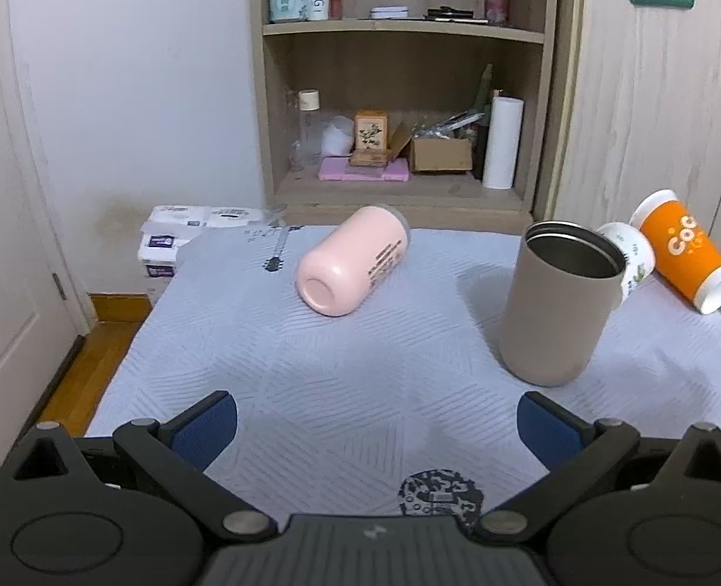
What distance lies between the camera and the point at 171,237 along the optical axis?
2.994ft

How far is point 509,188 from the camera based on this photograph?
80.7 centimetres

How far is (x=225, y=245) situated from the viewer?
0.468m

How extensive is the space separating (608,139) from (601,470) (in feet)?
2.336

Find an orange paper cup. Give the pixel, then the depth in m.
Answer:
[682,253], 0.373 m

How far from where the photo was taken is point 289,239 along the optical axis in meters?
0.473

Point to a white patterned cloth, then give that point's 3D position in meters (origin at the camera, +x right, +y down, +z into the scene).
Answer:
[367,365], at (0.005, 0.054, 0.324)

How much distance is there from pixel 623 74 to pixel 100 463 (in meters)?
0.766

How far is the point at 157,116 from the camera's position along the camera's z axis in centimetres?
101.9

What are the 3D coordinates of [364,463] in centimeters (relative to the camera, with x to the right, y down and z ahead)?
(0.2, 10.5, 25.5)

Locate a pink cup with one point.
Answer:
(352, 262)

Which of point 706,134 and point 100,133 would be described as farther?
point 100,133

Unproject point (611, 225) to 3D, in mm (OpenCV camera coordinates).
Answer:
(252, -68, 386)

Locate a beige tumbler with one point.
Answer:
[561, 303]

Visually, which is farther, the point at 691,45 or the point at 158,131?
the point at 158,131

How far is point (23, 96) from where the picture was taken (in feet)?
2.963

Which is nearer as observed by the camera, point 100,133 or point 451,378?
point 451,378

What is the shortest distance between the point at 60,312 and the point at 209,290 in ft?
4.016

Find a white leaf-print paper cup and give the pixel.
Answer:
(629, 253)

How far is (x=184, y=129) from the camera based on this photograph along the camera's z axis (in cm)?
104.2

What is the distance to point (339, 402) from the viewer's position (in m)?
0.296

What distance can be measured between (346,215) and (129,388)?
0.533 m
